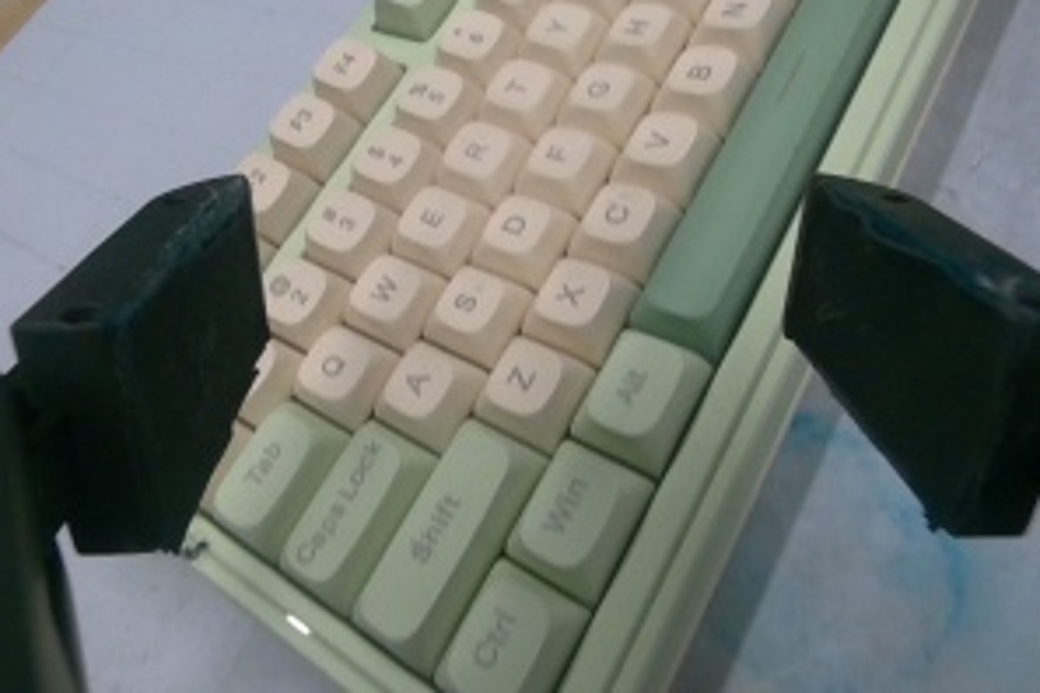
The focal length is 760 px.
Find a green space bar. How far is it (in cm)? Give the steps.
Location: (716, 257)
Edges: (750, 99), (829, 138)
Size in pixels = √((829 - 750)² + (138 - 99)²) = 88 px
Physical size ≈ 1.7 cm
Distance from the camera = focal length · physical size / size in pixels = 760 · 1.7 / 88 = 14.7 cm
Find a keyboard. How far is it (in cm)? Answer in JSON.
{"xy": [653, 36], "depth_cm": 16.9}
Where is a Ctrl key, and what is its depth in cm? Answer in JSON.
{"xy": [527, 621], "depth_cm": 11.9}
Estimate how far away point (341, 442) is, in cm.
15.0
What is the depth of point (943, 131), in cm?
16.6
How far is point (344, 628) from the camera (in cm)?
13.3
